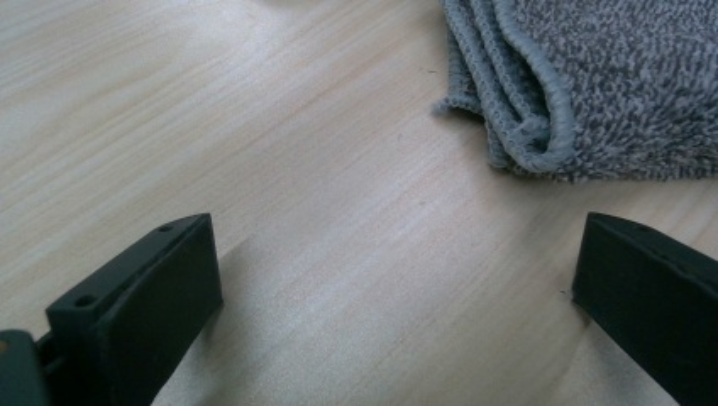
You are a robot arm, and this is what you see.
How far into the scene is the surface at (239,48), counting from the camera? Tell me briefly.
Close to 137 millimetres.
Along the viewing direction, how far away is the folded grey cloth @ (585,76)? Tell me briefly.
Estimated at 95 millimetres.
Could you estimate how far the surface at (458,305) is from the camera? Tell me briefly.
97 millimetres or so.
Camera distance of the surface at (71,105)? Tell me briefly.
About 124 millimetres from the camera.
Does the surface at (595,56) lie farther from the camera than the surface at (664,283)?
yes
